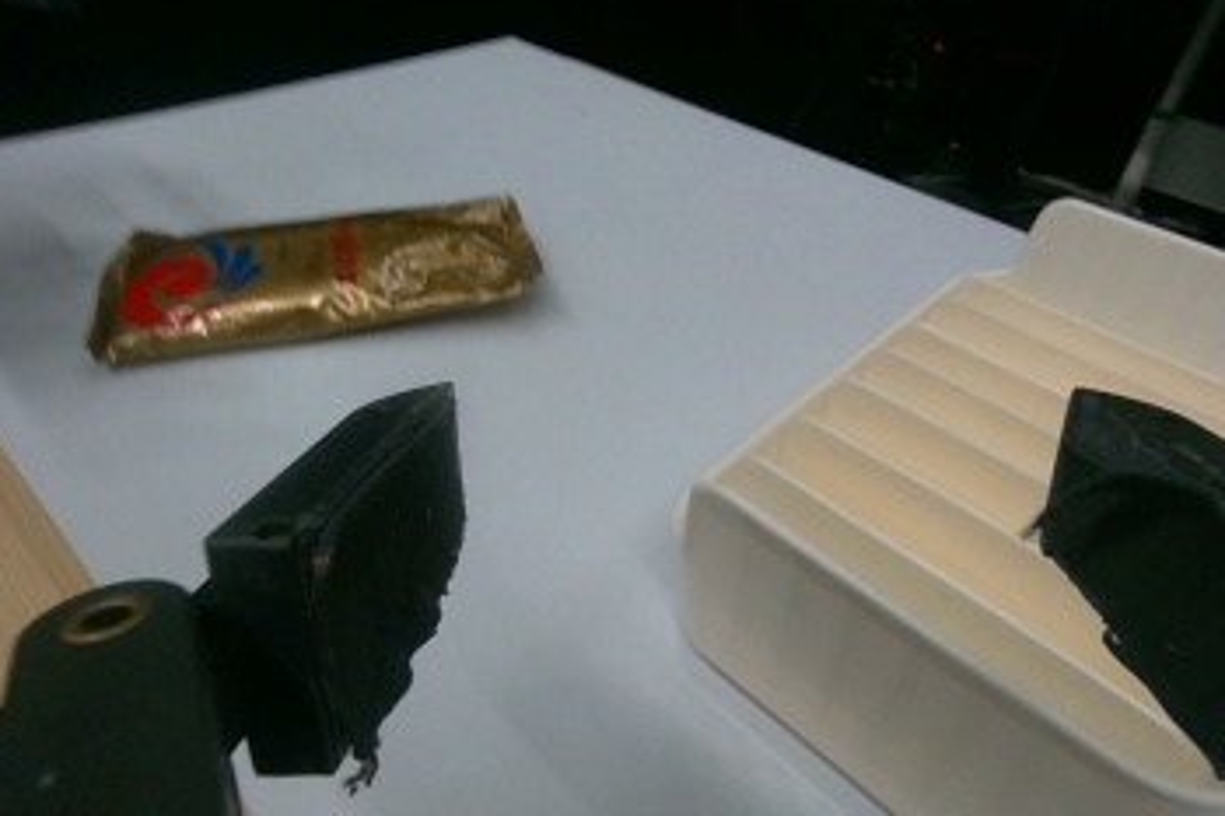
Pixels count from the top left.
**Question:** The packet length?
A: 30.9 cm
B: 19.2 cm
**Answer:** B: 19.2 cm

**Question:** i need the depth for the packet
A: 21.9 cm
B: 54.8 cm
C: 34.6 cm
**Answer:** C: 34.6 cm

